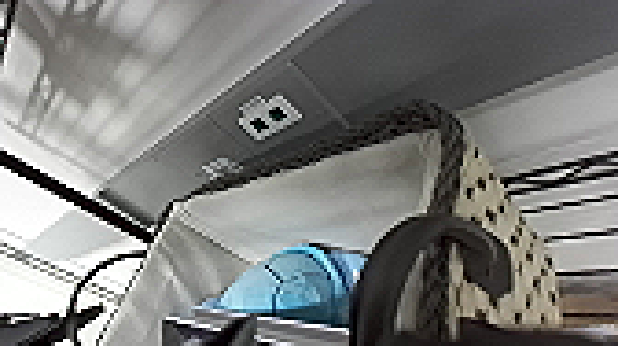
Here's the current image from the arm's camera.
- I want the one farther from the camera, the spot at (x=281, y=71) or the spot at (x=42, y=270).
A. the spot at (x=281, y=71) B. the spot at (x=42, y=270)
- B
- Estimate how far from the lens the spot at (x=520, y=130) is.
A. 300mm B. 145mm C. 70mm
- A
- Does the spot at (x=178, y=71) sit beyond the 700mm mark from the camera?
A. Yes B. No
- B
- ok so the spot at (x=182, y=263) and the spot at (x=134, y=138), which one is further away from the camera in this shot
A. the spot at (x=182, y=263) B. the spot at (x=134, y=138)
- B
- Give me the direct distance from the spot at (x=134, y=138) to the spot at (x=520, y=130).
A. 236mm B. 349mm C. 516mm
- C
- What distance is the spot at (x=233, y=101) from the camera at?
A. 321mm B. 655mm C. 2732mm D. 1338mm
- A
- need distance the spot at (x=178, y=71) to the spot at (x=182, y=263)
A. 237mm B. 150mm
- A
